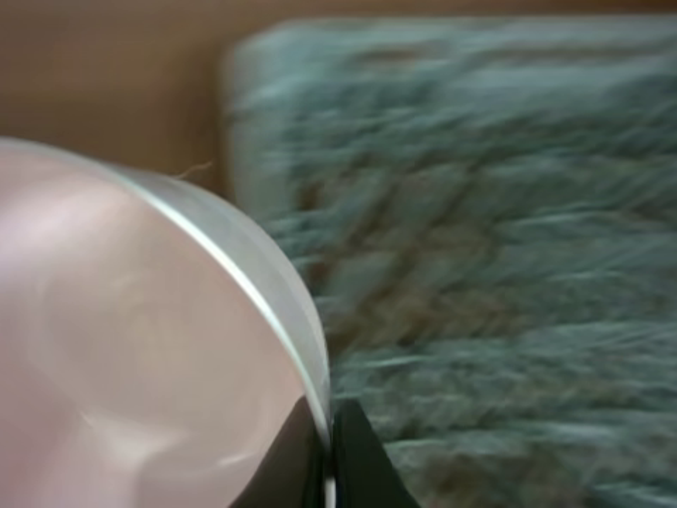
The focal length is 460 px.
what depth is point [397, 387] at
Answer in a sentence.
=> The distance between the lens and point [397, 387] is 33.2 cm.
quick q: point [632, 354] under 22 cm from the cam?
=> Nope.
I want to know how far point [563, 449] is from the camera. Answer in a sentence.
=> From the viewpoint of this photo, point [563, 449] is 33.3 cm away.
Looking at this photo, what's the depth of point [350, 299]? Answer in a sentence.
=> Measured from the camera, point [350, 299] is 34.9 cm away.
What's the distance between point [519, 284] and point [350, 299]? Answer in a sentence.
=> The vector from point [519, 284] to point [350, 299] has a length of 13.8 cm.
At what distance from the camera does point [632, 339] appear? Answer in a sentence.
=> Measured from the camera, point [632, 339] is 37.0 cm away.
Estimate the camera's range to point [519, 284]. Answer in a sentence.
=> The depth at point [519, 284] is 37.2 cm.
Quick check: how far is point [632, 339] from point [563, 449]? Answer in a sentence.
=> As the crow flies, point [632, 339] to point [563, 449] is 10.8 cm.
